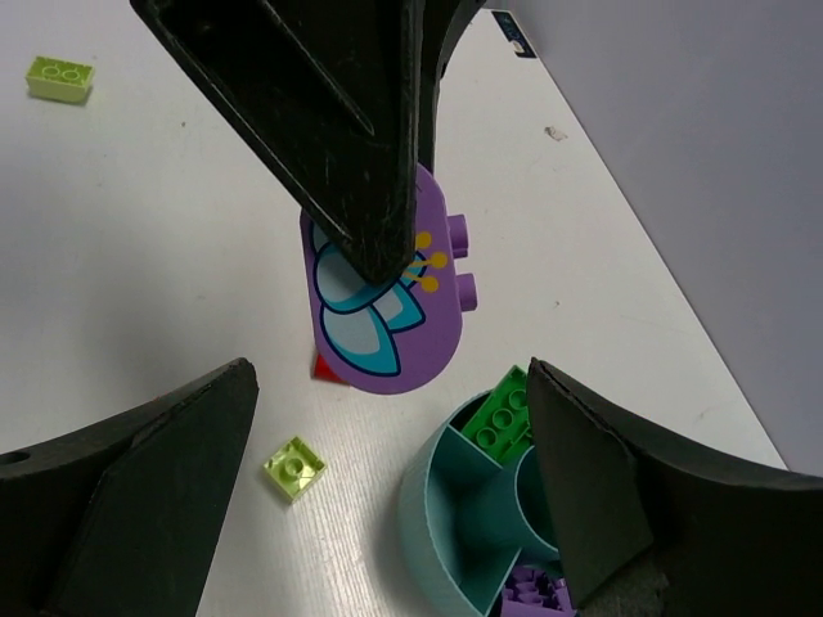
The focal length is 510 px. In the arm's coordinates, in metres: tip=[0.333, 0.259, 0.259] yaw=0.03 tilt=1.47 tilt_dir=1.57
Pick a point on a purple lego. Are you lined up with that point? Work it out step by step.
Purple lego: pixel (387, 339)
Where the gripper would land if lowered straight down: (390, 372)
Gap right in the picture ~ -0.007 m
Gap up in the picture ~ -0.002 m
Picture right, in the arm's axes = (cos(yaw), sin(yaw)) = (cos(0.03), sin(0.03)) = (1.000, 0.030)
Picture up, in the arm's axes = (-sin(yaw), cos(yaw)) = (-0.030, 1.000)
Move = gap right * picture right + gap up * picture up = -0.007 * (1.000, 0.030) + (-0.002) * (-0.030, 1.000) = (-0.007, -0.002) m
Goal = tip + move = (0.333, 0.259) + (-0.007, -0.002) = (0.326, 0.257) m
Distance to move = sqrt((-0.007)**2 + (-0.002)**2) = 0.007 m
Lined up (within 0.02 m)? 0.007 < 0.02, so yes
